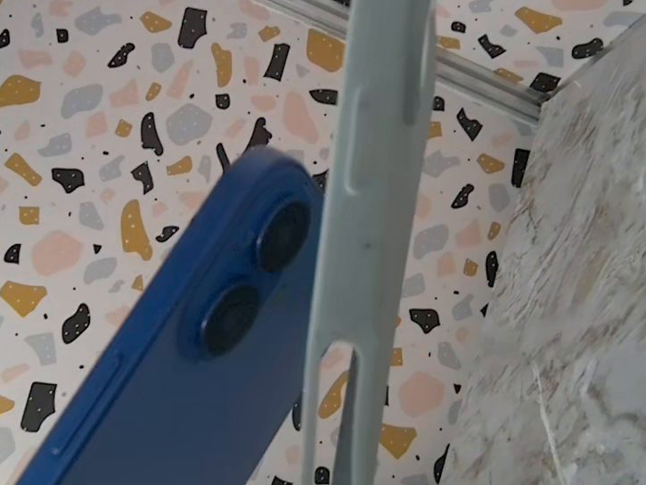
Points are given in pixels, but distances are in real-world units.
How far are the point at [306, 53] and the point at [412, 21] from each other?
About 78.2 cm.
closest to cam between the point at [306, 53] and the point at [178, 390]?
The point at [178, 390].
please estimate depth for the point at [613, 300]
About 49.2 cm.
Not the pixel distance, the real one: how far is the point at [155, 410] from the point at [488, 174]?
About 80.0 cm.
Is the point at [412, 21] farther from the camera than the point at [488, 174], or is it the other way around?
The point at [488, 174].
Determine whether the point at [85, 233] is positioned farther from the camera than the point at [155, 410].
Yep.
